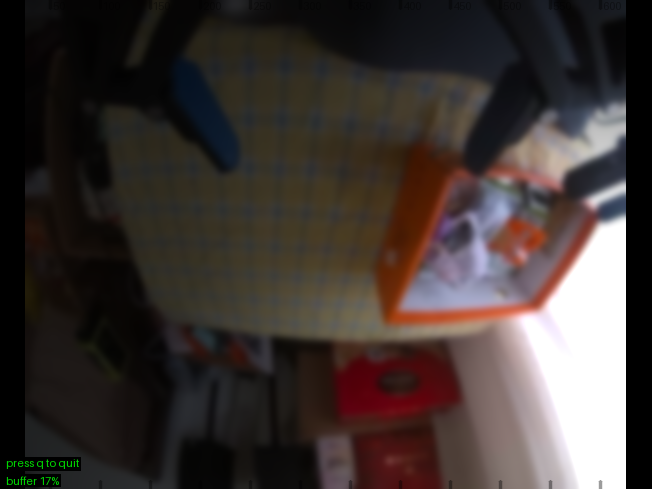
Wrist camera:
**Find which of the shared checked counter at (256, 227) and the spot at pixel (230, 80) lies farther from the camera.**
The shared checked counter at (256, 227).

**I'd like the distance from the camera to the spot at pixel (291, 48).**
16.6 cm.

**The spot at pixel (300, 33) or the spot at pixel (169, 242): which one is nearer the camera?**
The spot at pixel (300, 33).

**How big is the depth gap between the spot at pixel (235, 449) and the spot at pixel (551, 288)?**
46.7 cm.

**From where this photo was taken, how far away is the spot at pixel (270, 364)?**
67.3 cm.

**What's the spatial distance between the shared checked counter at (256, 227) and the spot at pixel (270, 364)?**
52.8 cm.

